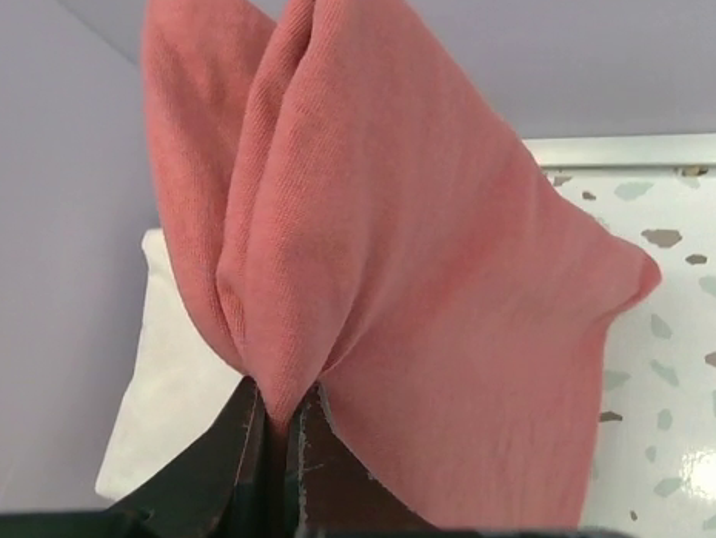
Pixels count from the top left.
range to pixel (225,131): 129 mm.
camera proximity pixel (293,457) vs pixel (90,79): Pixel (293,457).
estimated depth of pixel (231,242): 119 mm.
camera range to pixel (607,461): 348 mm.
